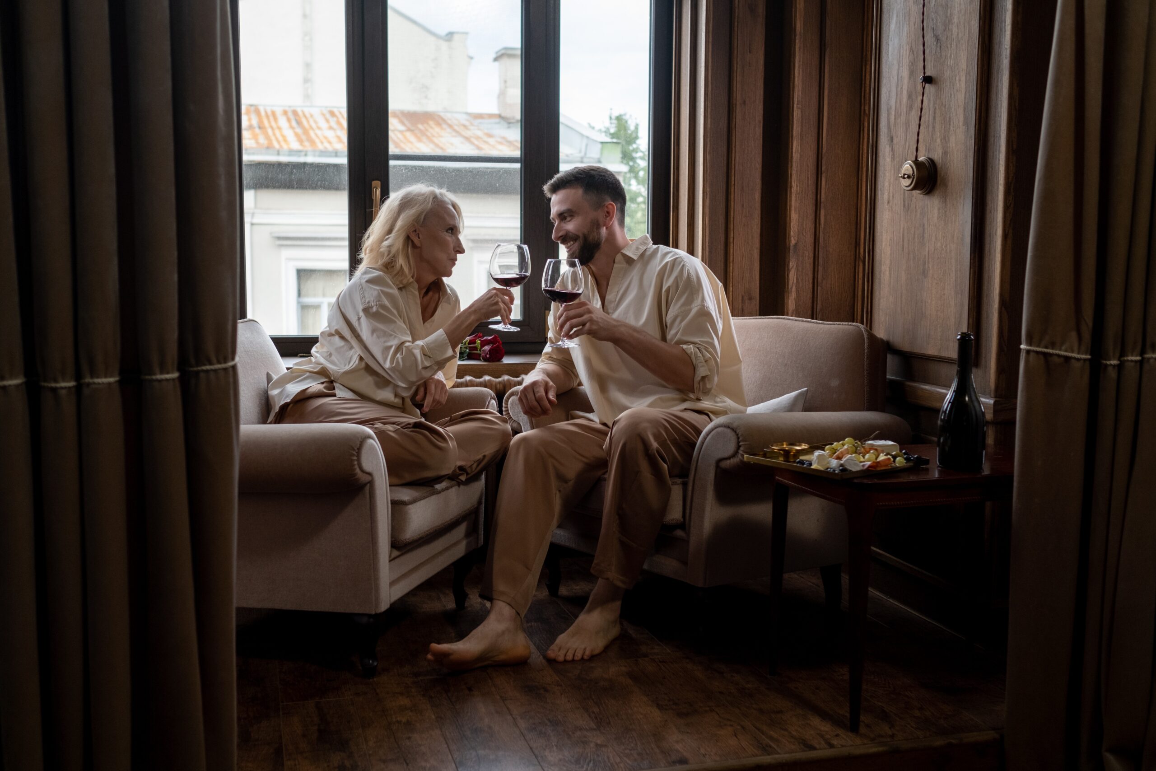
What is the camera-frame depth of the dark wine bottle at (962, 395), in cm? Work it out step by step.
Edge pixels: (961, 332), (961, 471)
Real size parallel to the image plane ≈ 29.8 cm
Size in the image = 471 - 332 = 139 px
Focal length ≈ 960 px
Distance = focal length * real size / size in the image = 960 * 29.8 / 139 = 205.8 cm
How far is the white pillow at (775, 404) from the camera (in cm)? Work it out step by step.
Edge pixels: (746, 413), (806, 393)
Real size parallel to the image plane ≈ 17.8 cm
Size in the image = sqrt((806 - 746)^2 + (413 - 393)^2) = 63 px
Distance = focal length * real size / size in the image = 960 * 17.8 / 63 = 271.2 cm
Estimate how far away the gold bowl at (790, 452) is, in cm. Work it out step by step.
Edge pixels: (766, 448), (807, 450)
Real size parallel to the image plane ≈ 9.1 cm
Size in the image = sqrt((807 - 766)^2 + (450 - 448)^2) = 41 px
Distance = focal length * real size / size in the image = 960 * 9.1 / 41 = 213.1 cm
